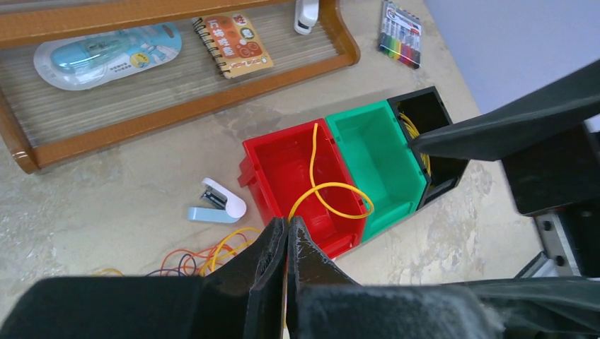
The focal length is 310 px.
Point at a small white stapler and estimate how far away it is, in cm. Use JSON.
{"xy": [228, 211], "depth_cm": 37.5}
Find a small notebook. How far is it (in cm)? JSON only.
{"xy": [226, 31], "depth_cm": 44.1}
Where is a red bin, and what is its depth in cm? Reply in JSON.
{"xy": [274, 165], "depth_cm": 44.3}
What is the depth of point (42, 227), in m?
0.317
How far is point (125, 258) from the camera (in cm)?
34.0
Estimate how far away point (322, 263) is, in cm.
8.7
